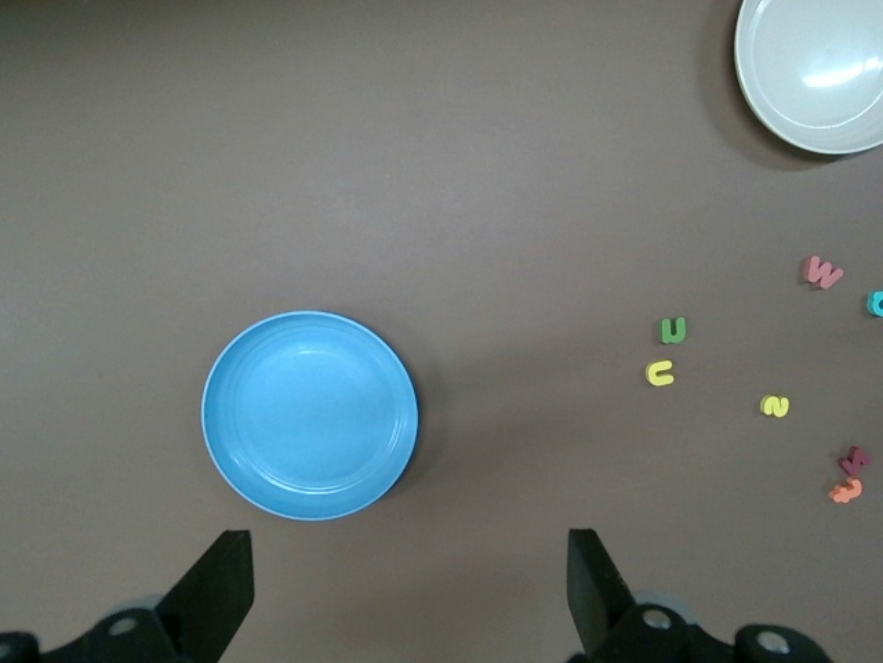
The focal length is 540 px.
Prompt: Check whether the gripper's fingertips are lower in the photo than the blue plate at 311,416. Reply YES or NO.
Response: YES.

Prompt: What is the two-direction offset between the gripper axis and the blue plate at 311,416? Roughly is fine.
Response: Go 12 centimeters to the left and 4 centimeters down.

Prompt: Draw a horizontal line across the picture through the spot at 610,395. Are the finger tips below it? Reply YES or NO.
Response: YES.

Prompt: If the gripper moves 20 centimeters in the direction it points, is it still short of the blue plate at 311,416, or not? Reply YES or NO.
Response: YES.

